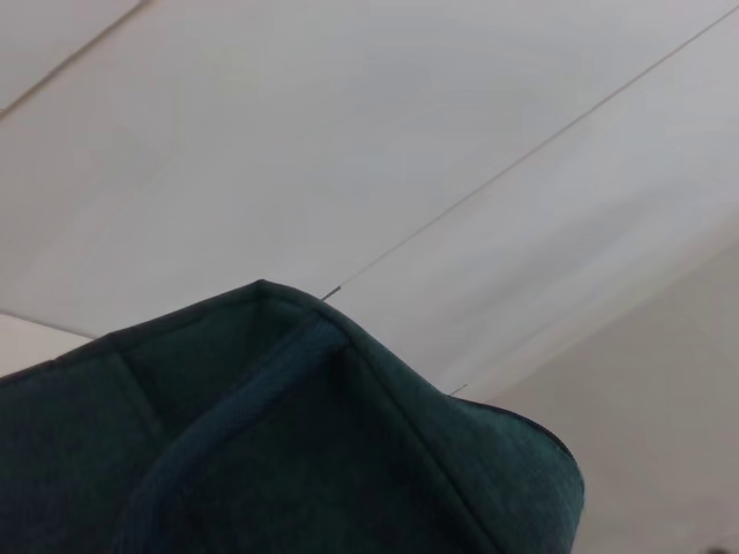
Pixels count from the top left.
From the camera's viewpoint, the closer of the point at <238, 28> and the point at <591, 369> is the point at <238, 28>.
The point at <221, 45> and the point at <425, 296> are 486 mm apart.
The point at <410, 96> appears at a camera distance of 464 mm.
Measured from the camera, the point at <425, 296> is 794 mm away.
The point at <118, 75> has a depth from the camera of 334 mm.
